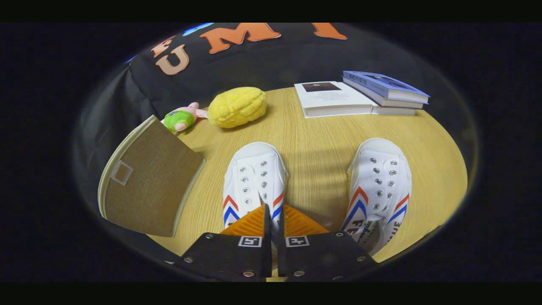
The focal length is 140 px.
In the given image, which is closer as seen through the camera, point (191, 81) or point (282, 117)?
point (282, 117)

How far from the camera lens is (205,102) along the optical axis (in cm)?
68.3

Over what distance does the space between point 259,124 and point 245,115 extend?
42mm

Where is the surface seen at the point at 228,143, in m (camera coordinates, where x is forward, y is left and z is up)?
(0.286, 0.100, 0.035)

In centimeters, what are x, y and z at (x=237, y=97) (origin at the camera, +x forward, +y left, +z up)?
(27.7, 8.6, 15.7)

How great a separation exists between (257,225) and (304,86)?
42.9 cm

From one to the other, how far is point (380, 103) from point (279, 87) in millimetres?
491

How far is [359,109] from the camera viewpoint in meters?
0.26

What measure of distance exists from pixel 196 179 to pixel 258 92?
0.857 feet

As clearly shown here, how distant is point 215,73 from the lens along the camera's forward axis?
530mm

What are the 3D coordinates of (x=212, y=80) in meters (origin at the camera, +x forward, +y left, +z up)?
(0.565, 0.331, 0.465)

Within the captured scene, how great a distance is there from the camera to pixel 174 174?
0.19 meters

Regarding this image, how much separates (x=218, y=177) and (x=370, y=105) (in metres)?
0.36

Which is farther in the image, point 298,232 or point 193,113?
point 193,113

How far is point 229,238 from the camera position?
0.225 feet

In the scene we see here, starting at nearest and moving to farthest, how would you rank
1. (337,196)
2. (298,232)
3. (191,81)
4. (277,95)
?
(298,232)
(337,196)
(277,95)
(191,81)

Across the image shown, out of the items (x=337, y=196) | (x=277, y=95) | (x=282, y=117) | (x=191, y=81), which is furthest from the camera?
(x=191, y=81)

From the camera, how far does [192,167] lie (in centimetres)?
23.3

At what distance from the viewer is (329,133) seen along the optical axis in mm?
238

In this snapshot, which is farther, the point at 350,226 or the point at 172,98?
the point at 172,98

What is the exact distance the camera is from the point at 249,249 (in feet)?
0.20

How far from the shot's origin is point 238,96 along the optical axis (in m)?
0.28

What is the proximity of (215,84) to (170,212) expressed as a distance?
2.312 ft
